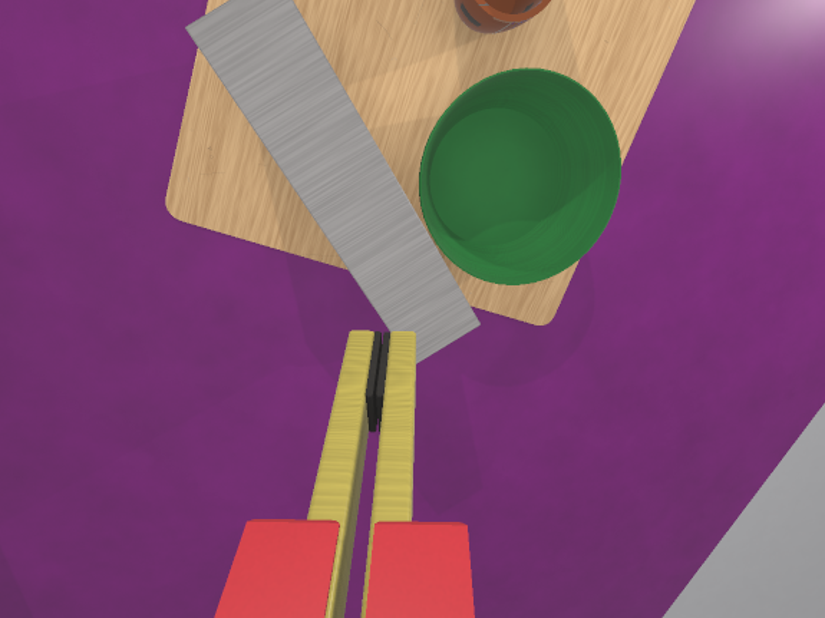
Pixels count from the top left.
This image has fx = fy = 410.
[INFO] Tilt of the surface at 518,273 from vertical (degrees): 11°
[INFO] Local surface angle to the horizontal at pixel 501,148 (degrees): 0°
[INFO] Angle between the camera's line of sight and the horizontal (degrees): 68°
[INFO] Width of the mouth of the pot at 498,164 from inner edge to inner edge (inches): 6.1 inches
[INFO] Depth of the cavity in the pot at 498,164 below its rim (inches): 2.4 inches
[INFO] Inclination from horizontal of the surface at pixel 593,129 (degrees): 78°
